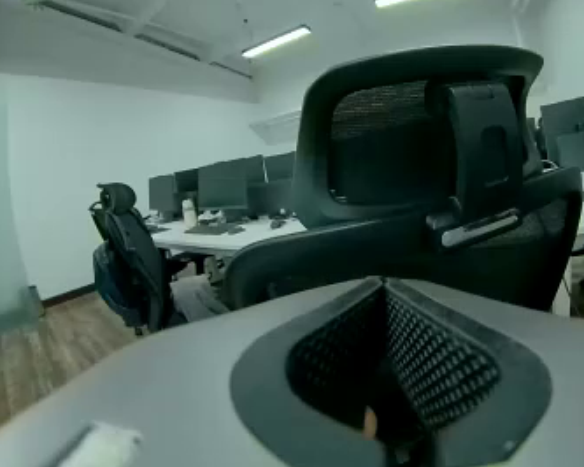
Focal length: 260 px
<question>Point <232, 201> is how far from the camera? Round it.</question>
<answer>Roughly 1.8m</answer>
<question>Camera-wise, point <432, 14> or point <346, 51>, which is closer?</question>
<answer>Point <432, 14></answer>
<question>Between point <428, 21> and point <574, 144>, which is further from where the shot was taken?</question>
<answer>Point <428, 21></answer>
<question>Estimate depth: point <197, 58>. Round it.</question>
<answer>Roughly 3.7m</answer>
